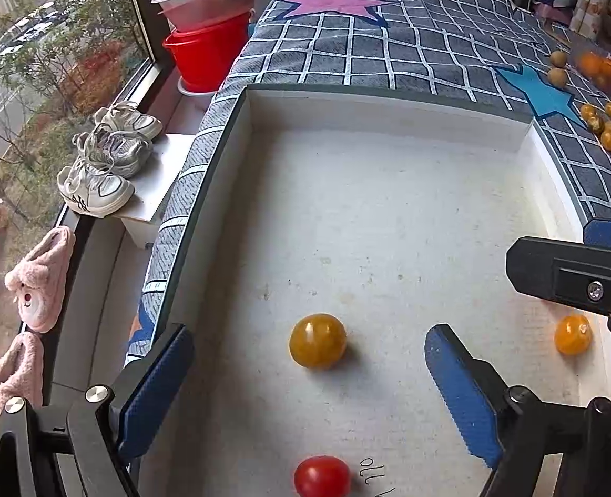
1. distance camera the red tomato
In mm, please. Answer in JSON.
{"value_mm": 92}
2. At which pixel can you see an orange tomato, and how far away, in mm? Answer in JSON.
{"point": [573, 335], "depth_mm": 115}
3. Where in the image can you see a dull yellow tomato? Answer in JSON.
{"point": [317, 340]}
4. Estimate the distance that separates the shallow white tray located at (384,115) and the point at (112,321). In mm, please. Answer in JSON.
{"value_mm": 818}
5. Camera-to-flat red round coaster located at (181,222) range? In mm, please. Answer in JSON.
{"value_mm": null}
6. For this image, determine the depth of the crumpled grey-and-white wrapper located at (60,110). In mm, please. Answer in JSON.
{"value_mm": null}
